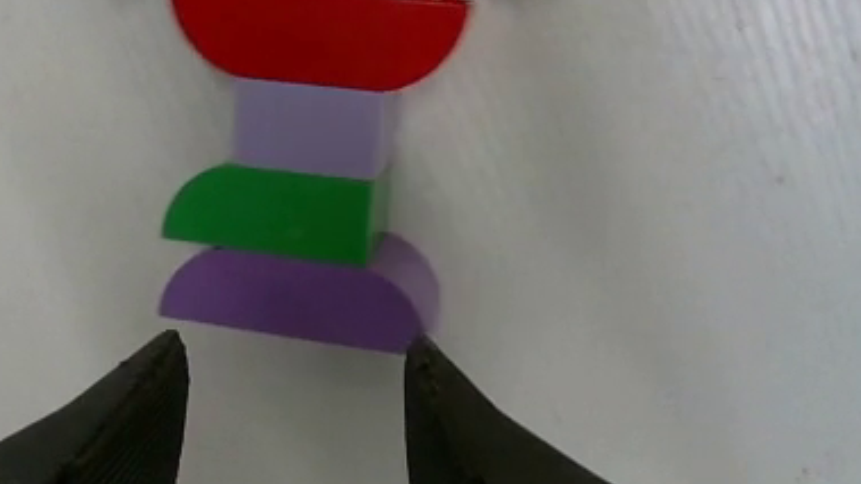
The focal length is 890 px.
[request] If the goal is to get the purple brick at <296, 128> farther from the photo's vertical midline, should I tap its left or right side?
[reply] right
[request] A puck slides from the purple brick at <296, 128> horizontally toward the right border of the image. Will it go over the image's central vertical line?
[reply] yes
